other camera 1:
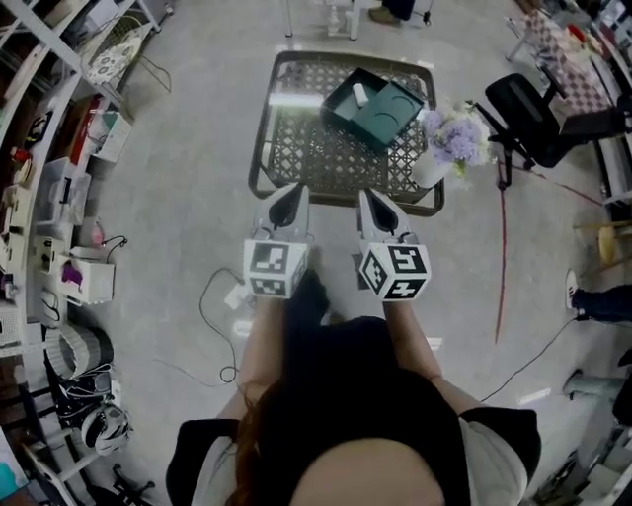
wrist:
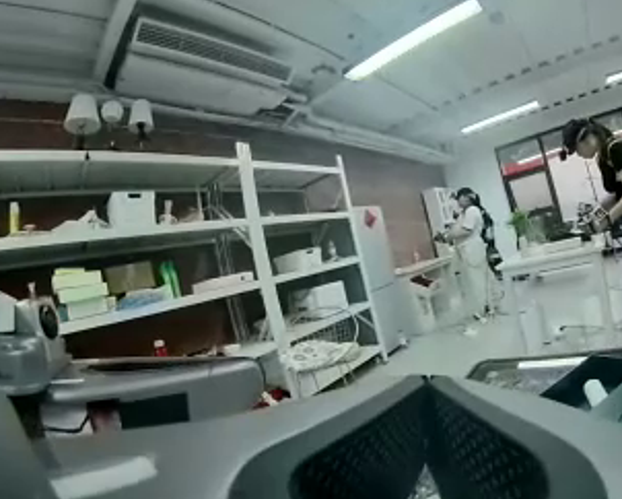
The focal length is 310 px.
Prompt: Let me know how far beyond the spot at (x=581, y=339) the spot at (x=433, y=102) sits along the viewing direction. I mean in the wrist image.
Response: 2.20 metres

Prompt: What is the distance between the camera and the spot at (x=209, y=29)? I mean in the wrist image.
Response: 2.23 metres

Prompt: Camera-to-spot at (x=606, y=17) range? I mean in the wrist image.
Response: 1.73 metres

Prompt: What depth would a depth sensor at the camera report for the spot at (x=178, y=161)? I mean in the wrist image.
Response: 2.06 metres

